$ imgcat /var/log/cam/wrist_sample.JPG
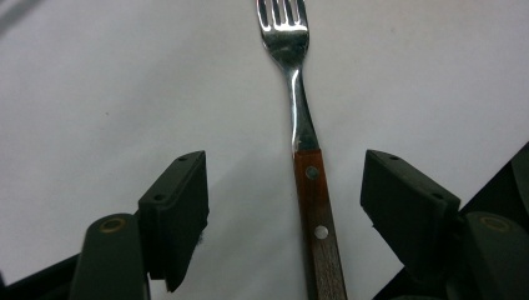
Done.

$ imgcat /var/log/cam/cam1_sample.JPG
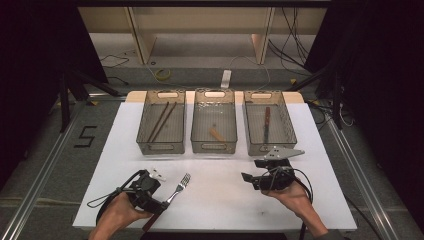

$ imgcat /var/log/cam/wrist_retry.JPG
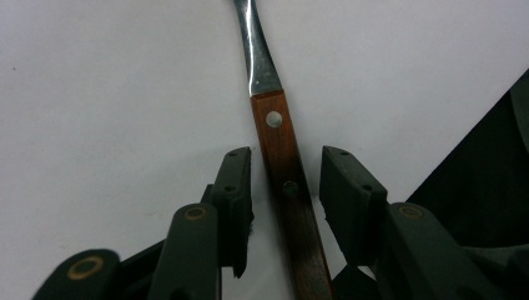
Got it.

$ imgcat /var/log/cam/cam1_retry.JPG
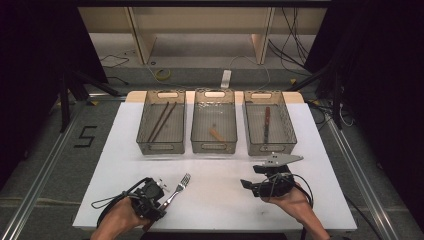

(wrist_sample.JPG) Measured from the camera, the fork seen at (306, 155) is 12.9 centimeters away.
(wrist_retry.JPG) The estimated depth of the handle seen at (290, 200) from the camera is 9.9 centimeters.
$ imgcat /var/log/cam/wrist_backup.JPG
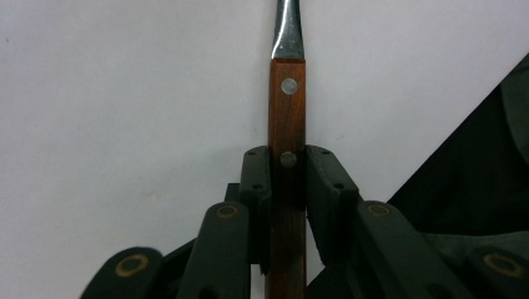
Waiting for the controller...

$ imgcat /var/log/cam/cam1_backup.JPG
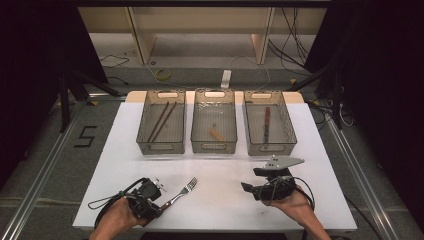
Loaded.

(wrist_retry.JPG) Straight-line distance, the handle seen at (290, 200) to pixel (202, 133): 4.4 centimeters.
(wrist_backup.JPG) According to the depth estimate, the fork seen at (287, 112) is 9.0 centimeters from the camera.
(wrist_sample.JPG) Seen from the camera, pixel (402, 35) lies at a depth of 13.9 centimeters.
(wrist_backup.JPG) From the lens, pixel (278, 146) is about 9.1 centimeters away.
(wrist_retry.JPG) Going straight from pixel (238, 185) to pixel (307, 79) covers 5.9 centimeters.
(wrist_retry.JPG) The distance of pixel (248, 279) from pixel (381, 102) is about 9.3 centimeters.
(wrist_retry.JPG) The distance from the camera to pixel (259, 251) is 11.4 centimeters.
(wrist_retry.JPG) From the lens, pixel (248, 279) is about 11.4 centimeters away.
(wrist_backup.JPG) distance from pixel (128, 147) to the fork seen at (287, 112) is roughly 6.4 centimeters
